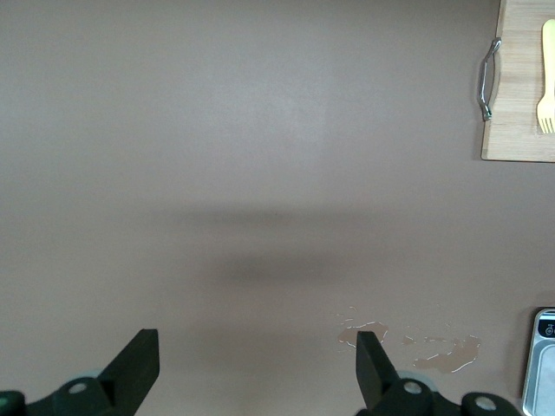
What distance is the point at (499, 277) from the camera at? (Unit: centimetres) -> The camera is 56.5 cm from the point at (499, 277).
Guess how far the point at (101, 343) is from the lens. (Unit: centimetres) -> Roughly 58.0 cm from the viewpoint.
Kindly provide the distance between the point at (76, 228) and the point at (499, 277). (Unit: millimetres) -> About 707 mm apart.
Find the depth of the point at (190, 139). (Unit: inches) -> Estimated at 20.4 in.
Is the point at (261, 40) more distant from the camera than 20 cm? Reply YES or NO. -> YES
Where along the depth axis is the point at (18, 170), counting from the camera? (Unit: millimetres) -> I'd estimate 523 mm.
